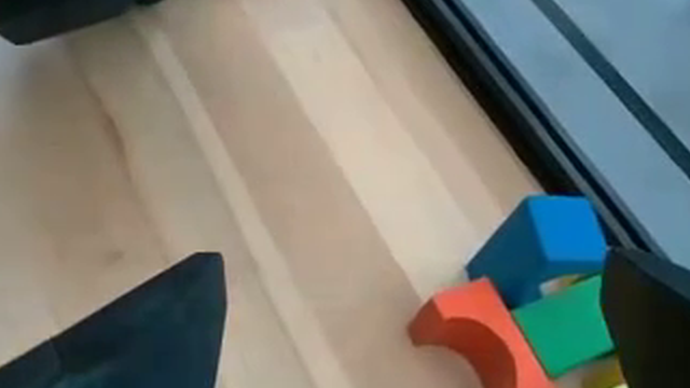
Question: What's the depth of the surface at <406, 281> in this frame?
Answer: approximately 31.2 centimetres

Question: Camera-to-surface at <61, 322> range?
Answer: approximately 26.2 centimetres

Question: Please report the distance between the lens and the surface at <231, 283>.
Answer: approximately 29.0 centimetres

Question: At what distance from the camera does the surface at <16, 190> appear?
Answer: approximately 28.6 centimetres

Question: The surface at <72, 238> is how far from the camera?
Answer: approximately 28.2 centimetres

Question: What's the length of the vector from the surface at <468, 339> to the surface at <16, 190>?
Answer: approximately 19.6 centimetres

